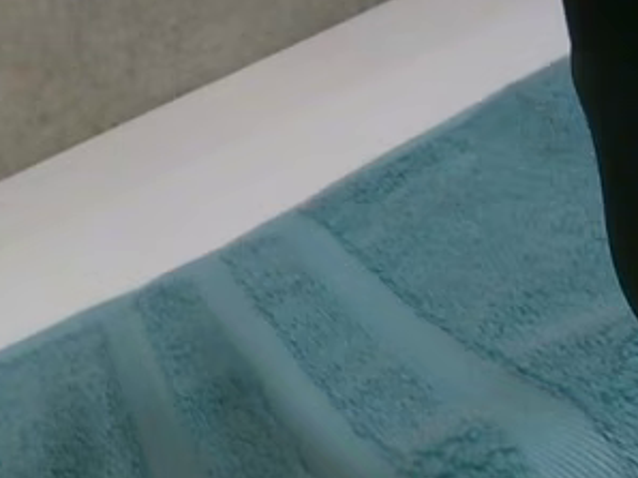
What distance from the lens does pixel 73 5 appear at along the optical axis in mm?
600

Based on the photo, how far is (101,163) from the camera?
0.569m

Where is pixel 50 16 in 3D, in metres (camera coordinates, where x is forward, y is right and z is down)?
(0.596, -0.196, -0.163)

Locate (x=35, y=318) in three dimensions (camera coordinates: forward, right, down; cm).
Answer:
(38.3, -13.4, 3.7)

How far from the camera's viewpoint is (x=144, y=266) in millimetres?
398

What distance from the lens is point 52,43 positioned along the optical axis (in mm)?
602

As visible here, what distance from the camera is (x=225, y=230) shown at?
1.322ft

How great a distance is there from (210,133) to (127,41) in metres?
0.133

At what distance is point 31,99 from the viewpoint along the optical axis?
0.609 m

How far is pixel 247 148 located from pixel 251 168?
3.3 cm

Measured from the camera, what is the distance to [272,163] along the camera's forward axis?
46.2cm

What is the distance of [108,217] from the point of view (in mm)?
475

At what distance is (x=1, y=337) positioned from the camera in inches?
14.78

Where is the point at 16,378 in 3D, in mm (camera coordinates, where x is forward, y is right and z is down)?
(329, -123, 57)
